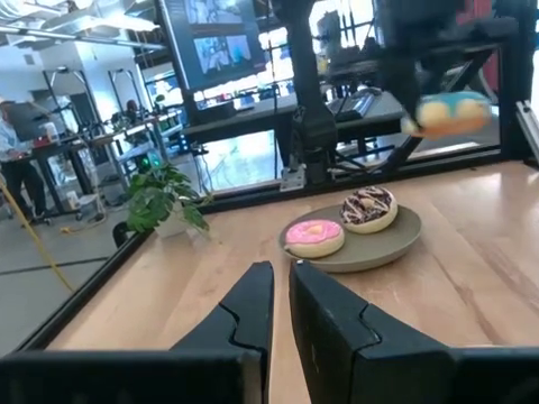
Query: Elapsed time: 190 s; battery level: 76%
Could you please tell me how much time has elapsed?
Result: The elapsed time is 190 seconds.
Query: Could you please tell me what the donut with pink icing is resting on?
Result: The pink donut is resting on a grey-green plate, next to a donut with dark icing.
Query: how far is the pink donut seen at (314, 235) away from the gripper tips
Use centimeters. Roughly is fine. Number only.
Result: 40
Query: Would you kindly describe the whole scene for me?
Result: A gripper with black fingers reaches over a light wooden table holding a plate of donuts and a leafy green plant. Another blurry object with a blue top is visible at the upper right. Behind the table is a bright workspace with desks, a screen and a person at the left.
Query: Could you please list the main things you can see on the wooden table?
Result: Two donuts, a plate, a potted plant
